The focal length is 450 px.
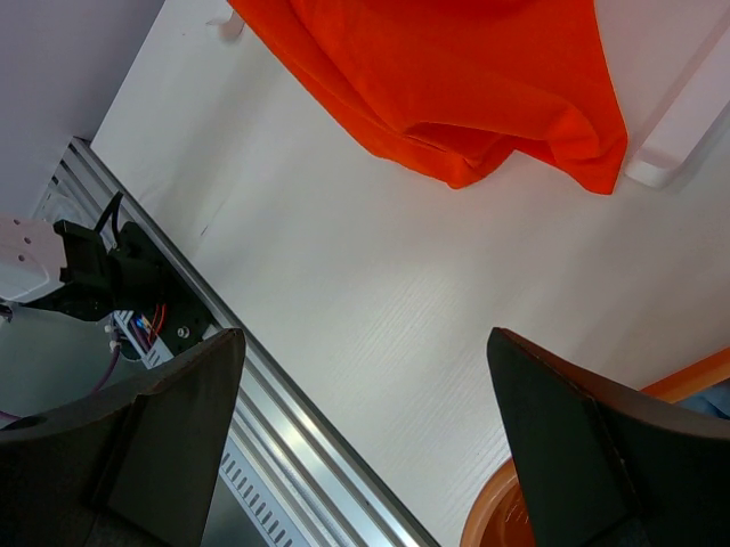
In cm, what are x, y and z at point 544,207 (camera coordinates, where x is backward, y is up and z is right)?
(-35.2, 5.6, 13.8)

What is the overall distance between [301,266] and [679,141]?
0.329m

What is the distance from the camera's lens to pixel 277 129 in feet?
1.600

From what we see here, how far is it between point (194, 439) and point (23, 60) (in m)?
0.691

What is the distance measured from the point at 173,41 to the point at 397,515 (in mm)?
623

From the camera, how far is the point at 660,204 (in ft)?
1.037

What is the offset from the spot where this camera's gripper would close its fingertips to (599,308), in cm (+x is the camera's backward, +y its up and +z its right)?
(-17.9, -0.3, 17.2)

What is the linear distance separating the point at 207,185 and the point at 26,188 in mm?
355

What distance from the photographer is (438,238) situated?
391 millimetres

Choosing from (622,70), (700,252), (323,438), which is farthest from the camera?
(323,438)

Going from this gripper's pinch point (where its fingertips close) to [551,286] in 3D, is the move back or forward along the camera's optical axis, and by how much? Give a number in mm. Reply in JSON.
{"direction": "forward", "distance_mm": 196}

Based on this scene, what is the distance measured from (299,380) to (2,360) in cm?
58.2

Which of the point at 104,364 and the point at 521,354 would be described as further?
the point at 104,364

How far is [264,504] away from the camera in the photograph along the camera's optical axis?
1.469ft

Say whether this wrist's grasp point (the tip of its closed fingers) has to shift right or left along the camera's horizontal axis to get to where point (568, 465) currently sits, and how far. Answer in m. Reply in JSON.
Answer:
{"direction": "right", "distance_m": 0.043}

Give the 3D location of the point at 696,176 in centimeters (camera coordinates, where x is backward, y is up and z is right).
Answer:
(-30.8, 7.1, 22.8)

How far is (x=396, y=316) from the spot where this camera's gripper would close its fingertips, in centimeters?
25.5

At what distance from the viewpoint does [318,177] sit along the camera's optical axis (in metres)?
0.456

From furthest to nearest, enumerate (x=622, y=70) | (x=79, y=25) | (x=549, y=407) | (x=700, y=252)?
(x=79, y=25), (x=622, y=70), (x=700, y=252), (x=549, y=407)

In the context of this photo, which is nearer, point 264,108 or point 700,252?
point 700,252

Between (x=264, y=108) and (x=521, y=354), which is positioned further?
(x=264, y=108)

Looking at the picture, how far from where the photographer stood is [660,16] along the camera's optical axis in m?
0.327

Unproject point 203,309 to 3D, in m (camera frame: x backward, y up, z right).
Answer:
(-0.501, -0.035, -0.186)

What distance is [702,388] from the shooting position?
163 mm

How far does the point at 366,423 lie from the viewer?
0.404m

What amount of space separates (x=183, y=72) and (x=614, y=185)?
524 millimetres

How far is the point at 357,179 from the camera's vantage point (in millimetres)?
435
